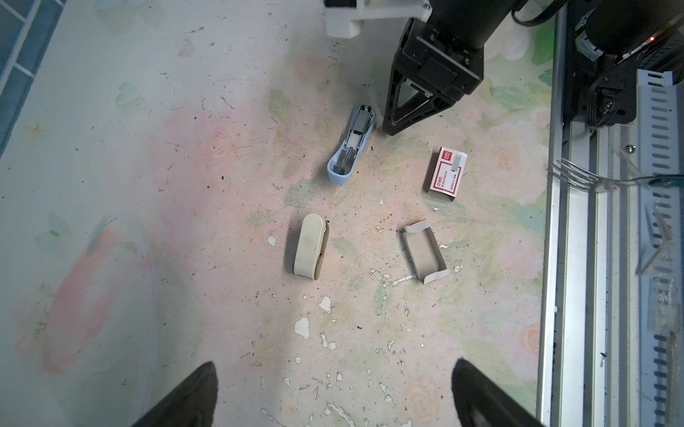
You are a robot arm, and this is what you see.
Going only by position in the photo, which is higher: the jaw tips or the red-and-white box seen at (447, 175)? The red-and-white box seen at (447, 175) is higher in the photo.
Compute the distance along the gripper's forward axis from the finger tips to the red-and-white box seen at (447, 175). Looks like 20.7 cm.
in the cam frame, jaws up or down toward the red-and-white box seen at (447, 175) Up, toward the red-and-white box seen at (447, 175).
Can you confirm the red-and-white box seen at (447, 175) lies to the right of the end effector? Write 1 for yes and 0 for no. 1
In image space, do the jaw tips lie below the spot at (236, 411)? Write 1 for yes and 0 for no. 0.
